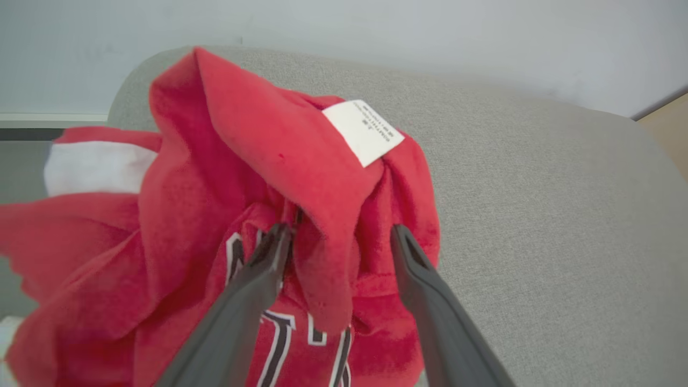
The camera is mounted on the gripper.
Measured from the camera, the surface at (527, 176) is 0.290 m away.
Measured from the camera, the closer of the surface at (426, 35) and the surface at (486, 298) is the surface at (486, 298).
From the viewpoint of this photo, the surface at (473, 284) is 0.209 m away.
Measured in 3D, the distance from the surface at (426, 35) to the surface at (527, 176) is 0.295 m.
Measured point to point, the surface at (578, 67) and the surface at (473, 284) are 0.619 m apart.
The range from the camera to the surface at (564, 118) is 0.385 m.
